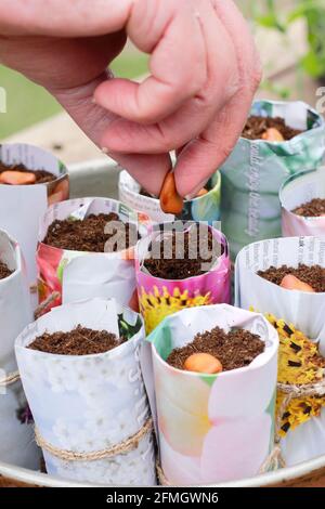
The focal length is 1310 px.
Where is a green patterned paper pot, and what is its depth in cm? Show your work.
Position in the image: (213, 402)
Edges: (213, 307), (213, 482)
Size in the image = 482 − 307 = 175 px
Real size ≈ 8.4 cm
Distance from the camera = focal length × real size / size in the image = 1310 × 8.4 / 175 = 62.9 cm
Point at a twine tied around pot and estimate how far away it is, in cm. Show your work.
Position in the image: (95, 454)
Edges: (39, 446), (152, 430)
Size in the image = √((152 − 39)² + (446 − 430)²) = 114 px
Real size ≈ 5.6 cm
Distance from the camera = focal length × real size / size in the image = 1310 × 5.6 / 114 = 64.4 cm
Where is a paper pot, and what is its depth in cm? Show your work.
Position in the image: (89, 396)
Edges: (69, 305), (111, 483)
Size in the image = √((111 − 69)² + (483 − 305)²) = 183 px
Real size ≈ 8.9 cm
Distance from the camera = focal length × real size / size in the image = 1310 × 8.9 / 183 = 63.7 cm
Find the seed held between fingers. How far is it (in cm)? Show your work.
Position in the image: (170, 196)
Edges: (167, 173), (173, 213)
Size in the image = √((173 − 167)² + (213 − 173)²) = 40 px
Real size ≈ 2.0 cm
Distance from the camera = focal length × real size / size in the image = 1310 × 2.0 / 40 = 65.5 cm
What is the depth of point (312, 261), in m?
0.70
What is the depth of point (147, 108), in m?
0.57
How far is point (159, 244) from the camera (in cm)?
70.6
